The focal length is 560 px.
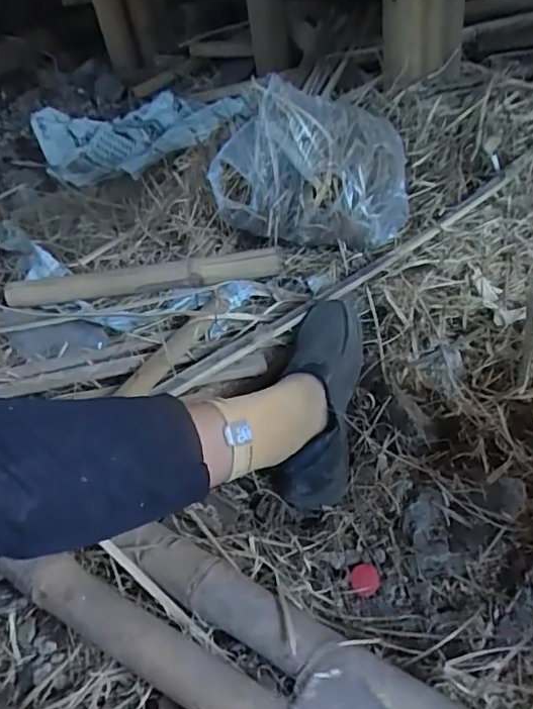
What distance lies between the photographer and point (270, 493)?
64.9cm

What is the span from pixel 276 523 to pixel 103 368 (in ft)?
0.998

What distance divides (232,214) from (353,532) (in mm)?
537

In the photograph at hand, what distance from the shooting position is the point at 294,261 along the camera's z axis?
0.896m

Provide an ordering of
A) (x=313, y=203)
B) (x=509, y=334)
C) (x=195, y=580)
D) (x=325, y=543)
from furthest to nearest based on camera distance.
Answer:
(x=313, y=203)
(x=509, y=334)
(x=325, y=543)
(x=195, y=580)

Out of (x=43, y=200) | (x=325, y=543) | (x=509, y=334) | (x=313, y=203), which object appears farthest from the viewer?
(x=43, y=200)

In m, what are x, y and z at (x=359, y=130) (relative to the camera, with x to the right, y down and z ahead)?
(0.139, -0.335, 0.842)

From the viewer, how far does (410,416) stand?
2.149ft

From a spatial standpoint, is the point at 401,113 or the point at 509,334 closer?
the point at 509,334

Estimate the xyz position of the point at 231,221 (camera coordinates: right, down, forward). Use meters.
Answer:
(-0.058, -0.219, 0.925)

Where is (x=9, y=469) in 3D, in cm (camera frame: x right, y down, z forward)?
(-18.9, 8.4, 41.4)

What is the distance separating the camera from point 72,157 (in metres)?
1.321

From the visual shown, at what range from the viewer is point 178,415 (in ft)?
1.789

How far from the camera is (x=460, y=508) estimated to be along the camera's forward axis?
60.1cm

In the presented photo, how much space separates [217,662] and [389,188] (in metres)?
0.673

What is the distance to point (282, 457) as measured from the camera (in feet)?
1.980

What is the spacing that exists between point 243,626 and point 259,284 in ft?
1.661

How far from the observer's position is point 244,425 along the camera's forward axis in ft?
1.852

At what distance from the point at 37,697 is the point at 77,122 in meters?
1.117

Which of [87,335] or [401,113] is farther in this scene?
[401,113]

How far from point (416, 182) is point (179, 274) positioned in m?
0.447

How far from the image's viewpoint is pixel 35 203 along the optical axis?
1.233 m

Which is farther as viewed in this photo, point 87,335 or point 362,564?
point 87,335
